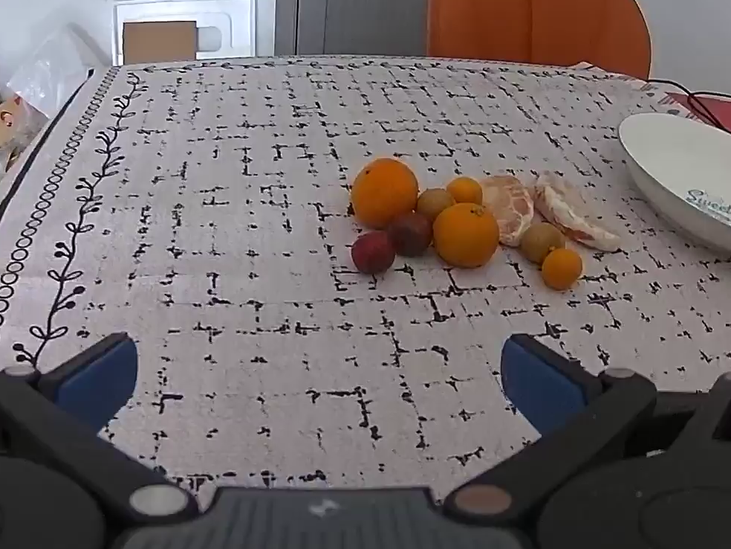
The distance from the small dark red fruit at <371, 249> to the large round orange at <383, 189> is 4.4cm.
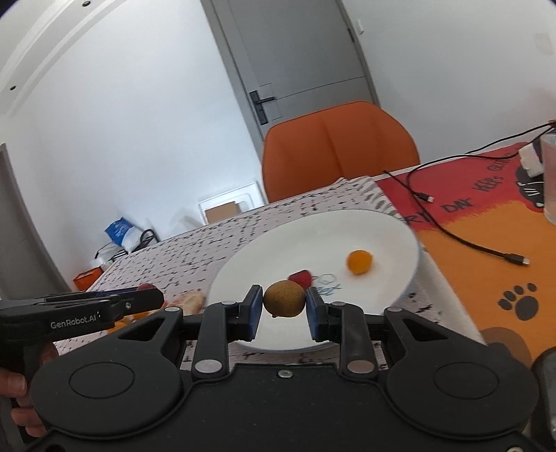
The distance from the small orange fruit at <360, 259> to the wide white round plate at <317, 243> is 7.6cm.
